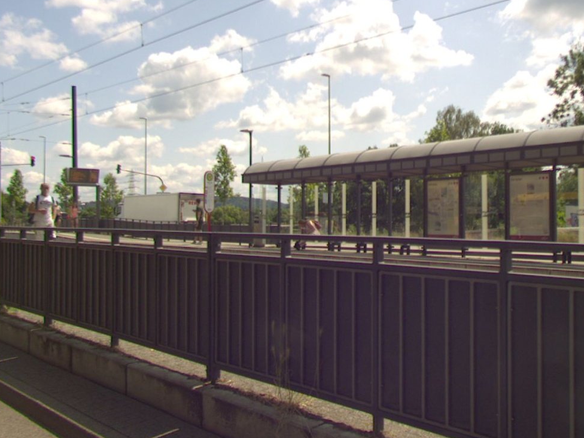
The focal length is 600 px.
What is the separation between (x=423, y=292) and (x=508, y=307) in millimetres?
2860

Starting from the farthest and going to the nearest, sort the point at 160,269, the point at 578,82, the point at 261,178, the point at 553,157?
1. the point at 578,82
2. the point at 261,178
3. the point at 160,269
4. the point at 553,157

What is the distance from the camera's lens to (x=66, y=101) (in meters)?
36.2

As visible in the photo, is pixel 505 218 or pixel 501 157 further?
pixel 505 218

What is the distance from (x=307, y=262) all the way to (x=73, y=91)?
81.0 feet

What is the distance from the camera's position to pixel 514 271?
484 inches

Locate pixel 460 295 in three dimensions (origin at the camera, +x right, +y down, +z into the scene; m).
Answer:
(3.48, 1.53, 12.07)

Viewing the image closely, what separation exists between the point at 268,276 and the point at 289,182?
662 cm

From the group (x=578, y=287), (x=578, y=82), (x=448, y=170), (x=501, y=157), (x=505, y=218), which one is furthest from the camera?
(x=578, y=82)

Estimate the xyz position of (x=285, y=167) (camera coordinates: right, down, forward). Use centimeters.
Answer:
(-18, -170, 2048)

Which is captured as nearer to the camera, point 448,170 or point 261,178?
point 448,170

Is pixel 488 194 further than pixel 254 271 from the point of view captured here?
No

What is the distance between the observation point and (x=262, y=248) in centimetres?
2287

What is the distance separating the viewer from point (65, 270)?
5.59 meters

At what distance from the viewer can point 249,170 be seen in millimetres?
22089

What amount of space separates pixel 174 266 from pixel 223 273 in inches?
114

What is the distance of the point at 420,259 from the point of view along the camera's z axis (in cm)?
1556

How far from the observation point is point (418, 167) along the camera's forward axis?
52.2 ft

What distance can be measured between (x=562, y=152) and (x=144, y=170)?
192 feet

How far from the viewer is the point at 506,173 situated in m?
15.8

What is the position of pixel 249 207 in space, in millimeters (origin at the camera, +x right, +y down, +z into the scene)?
(-1514, -409, 22044)

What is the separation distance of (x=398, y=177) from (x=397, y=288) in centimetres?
633

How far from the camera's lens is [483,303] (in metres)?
10.3
